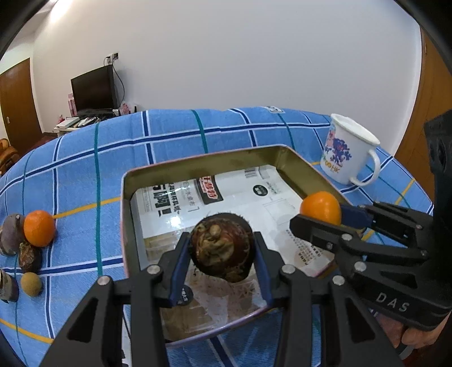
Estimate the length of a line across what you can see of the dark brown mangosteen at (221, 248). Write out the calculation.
Real span ≈ 4.2 cm
Endpoints: (212, 276), (233, 213)
Span in pixels = √((233 - 212)² + (276 - 213)²) = 66 px
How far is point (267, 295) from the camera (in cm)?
7.0
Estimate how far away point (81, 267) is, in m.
0.116
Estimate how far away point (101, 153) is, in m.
0.193
